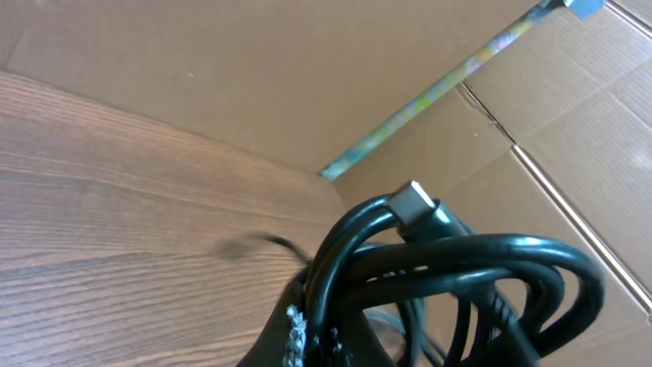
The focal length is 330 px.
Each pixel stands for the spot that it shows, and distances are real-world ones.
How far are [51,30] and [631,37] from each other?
96.4cm

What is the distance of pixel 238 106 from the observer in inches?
24.50

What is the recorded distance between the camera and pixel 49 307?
30.3 cm

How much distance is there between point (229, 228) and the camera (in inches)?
21.45

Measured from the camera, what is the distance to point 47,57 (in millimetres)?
420

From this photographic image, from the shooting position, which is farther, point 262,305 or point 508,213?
point 508,213

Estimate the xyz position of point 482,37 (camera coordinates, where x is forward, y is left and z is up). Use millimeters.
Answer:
(745, -352, 333)

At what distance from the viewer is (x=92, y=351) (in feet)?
1.010

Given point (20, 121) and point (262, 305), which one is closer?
point (20, 121)

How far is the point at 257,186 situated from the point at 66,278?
0.384 metres

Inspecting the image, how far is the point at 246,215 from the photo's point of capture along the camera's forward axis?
59.7 cm

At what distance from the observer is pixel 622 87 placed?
2.076 ft

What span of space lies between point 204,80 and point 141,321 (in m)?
0.372

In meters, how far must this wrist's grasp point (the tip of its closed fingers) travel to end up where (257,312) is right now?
0.430

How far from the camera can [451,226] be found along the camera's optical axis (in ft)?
0.290

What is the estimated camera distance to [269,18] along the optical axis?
507mm

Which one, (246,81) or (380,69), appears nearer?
(246,81)

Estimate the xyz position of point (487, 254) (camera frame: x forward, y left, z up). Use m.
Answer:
(0.082, -0.040, -0.017)

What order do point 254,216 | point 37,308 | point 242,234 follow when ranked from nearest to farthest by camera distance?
point 37,308
point 242,234
point 254,216

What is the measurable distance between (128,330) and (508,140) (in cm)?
76.9

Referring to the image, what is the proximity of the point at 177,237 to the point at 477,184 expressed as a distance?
632 mm

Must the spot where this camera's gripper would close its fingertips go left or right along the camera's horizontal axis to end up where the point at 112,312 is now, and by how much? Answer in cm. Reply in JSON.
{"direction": "left", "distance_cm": 22.1}

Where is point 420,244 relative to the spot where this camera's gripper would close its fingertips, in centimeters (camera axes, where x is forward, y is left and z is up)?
(-1.1, -2.5, 1.8)

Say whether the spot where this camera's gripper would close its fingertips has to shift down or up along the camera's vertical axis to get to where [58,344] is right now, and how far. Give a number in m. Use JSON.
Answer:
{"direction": "down", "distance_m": 0.109}

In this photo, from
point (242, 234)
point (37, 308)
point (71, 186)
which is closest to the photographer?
point (37, 308)

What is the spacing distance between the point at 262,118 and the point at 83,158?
32.8 centimetres

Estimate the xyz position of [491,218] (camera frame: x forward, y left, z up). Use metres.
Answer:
(0.728, -0.363, -0.076)
